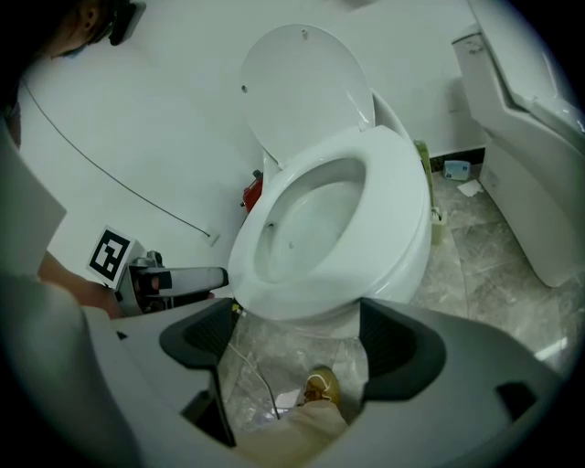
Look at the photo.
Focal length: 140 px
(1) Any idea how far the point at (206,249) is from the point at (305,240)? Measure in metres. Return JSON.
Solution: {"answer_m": 0.600}
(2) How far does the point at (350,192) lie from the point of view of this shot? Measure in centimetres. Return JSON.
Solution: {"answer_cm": 34.3}
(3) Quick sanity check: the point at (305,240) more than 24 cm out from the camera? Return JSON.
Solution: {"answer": true}
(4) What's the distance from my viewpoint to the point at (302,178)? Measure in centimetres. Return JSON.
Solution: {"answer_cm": 36.2}
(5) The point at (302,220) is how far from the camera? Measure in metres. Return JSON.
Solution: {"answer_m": 0.388}
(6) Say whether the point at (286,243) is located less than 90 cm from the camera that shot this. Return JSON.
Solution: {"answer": true}
